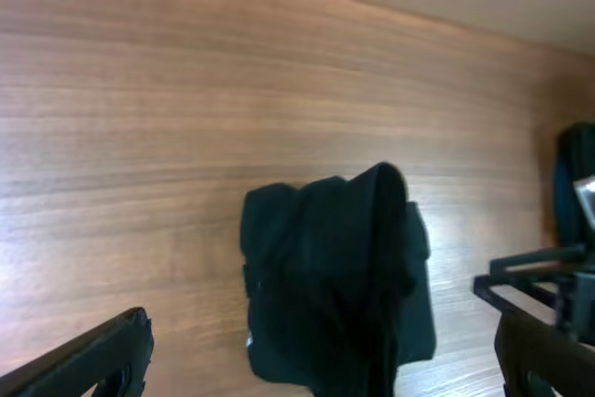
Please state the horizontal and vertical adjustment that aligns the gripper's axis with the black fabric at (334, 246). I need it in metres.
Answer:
Right 0.007 m and down 0.120 m.
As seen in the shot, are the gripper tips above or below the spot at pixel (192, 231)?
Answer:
Below.
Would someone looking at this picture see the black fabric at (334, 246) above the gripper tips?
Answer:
Yes.
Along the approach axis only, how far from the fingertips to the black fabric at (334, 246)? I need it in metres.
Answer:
0.218 m.
